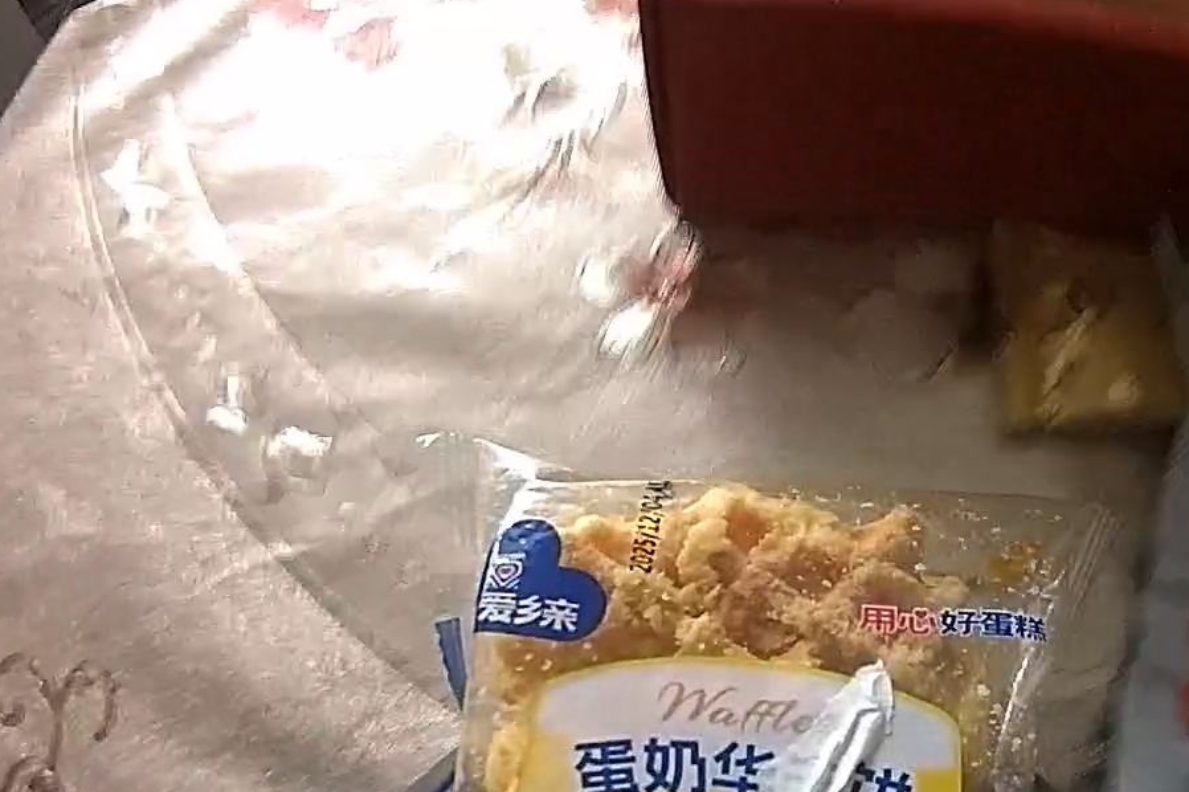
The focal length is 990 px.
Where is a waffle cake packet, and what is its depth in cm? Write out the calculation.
Location: (743, 782)
Endpoints: (461, 762), (1029, 791)
Span in pixels = sqrt((1029 - 461)**2 + (791 - 762)**2) = 569 px
Actual span ~ 7.1 cm
Distance from the camera = focal length * actual span / span in pixels = 990 * 7.1 / 569 = 12.4 cm
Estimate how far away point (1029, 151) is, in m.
0.18
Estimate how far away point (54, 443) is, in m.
0.20
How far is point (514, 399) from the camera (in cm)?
19.9
